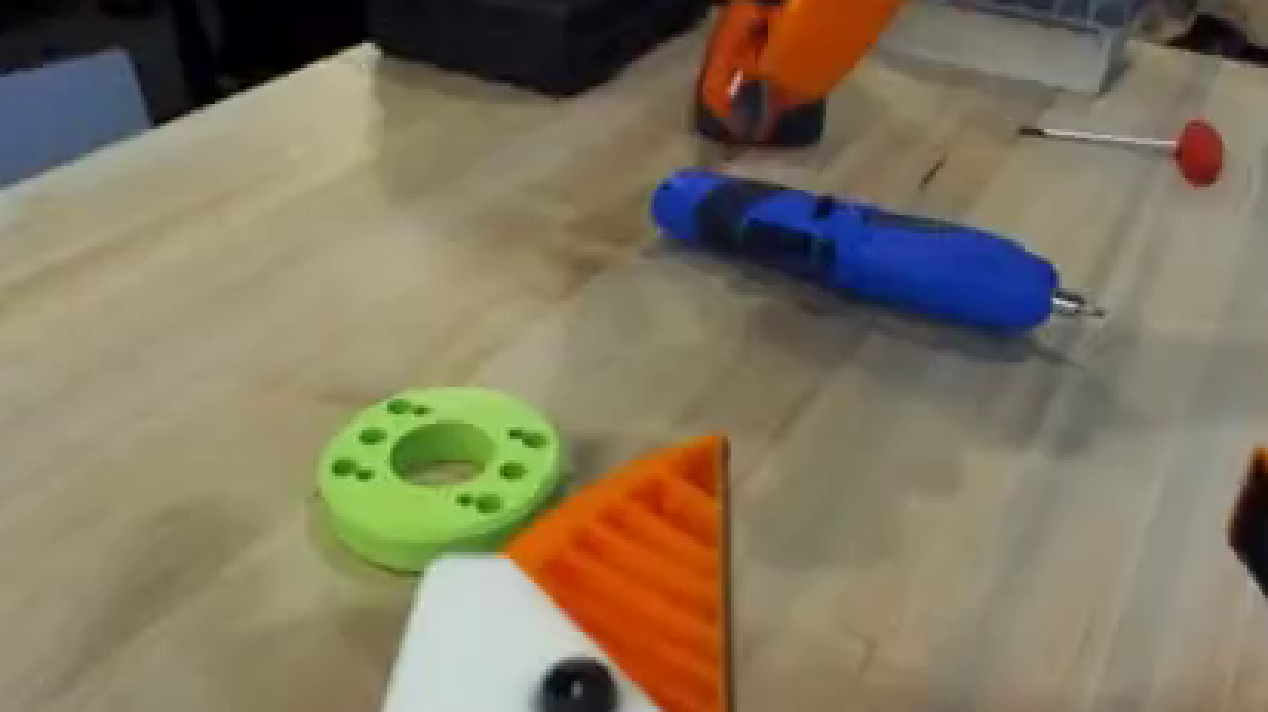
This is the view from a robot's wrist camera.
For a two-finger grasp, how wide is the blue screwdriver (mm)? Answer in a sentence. My estimate is 42 millimetres.
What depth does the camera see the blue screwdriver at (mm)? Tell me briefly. Approximately 518 millimetres.
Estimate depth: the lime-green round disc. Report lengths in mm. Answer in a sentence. Its depth is about 434 millimetres.
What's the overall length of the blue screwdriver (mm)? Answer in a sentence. It comes to about 234 millimetres.
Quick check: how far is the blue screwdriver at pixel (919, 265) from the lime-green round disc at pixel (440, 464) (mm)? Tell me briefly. Just about 236 millimetres.
